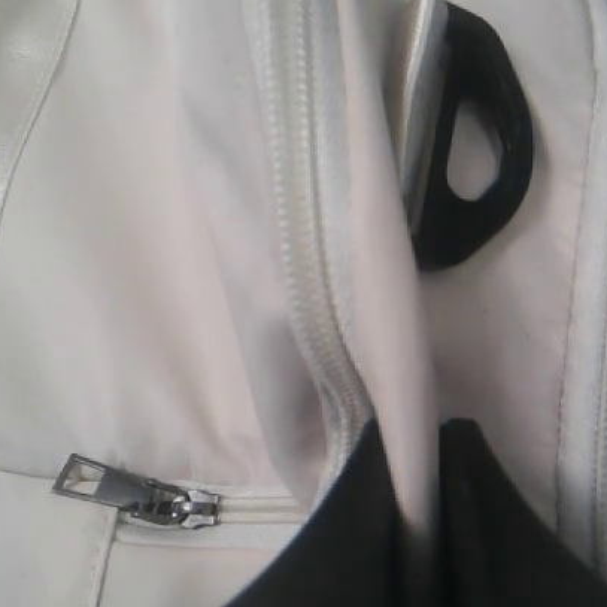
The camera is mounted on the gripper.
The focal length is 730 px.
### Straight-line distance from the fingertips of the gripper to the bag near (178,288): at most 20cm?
yes

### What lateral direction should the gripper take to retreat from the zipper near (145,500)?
right

